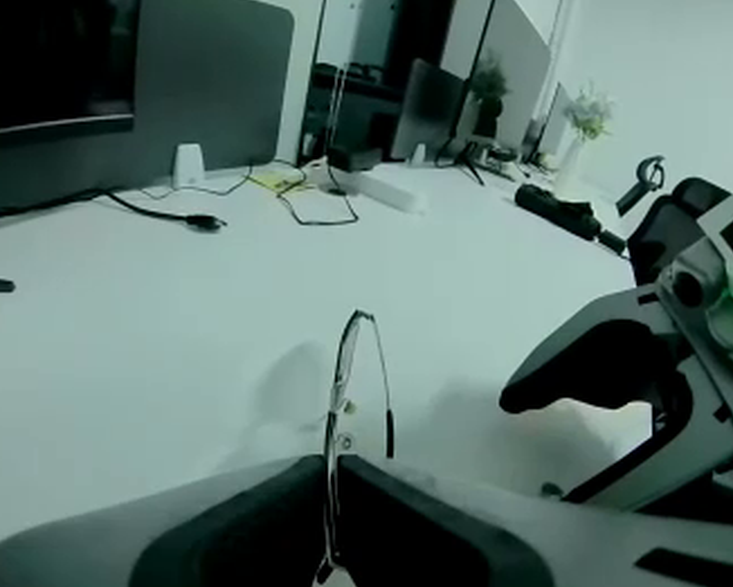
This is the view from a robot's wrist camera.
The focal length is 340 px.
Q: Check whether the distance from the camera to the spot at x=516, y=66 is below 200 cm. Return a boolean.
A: true
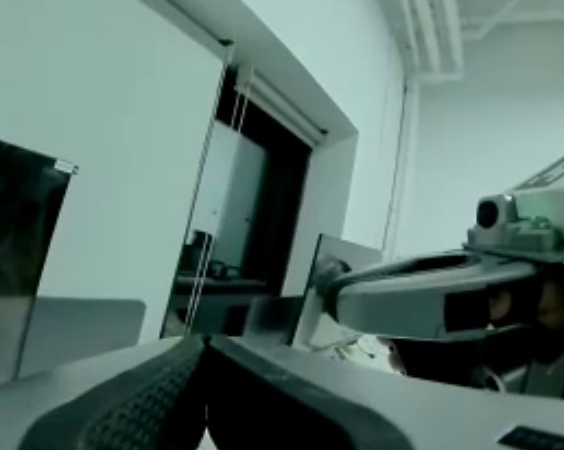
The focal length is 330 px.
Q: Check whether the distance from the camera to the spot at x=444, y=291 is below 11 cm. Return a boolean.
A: false
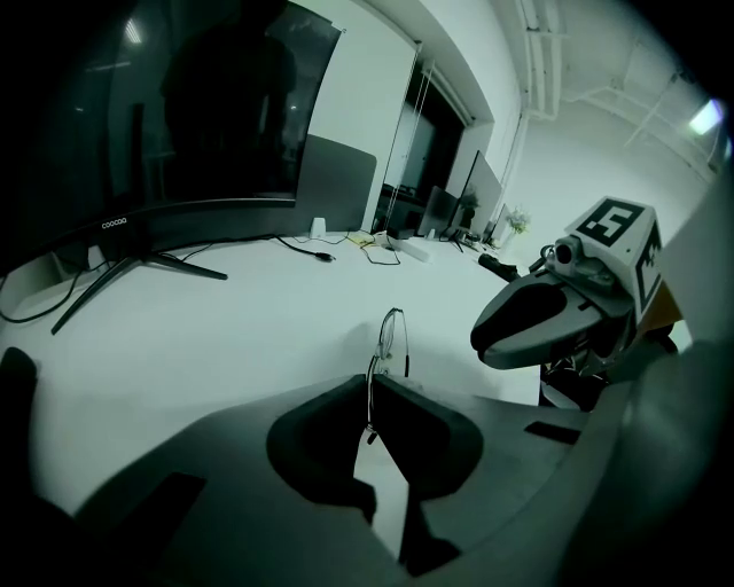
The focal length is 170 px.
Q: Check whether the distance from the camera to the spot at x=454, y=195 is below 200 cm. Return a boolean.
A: true
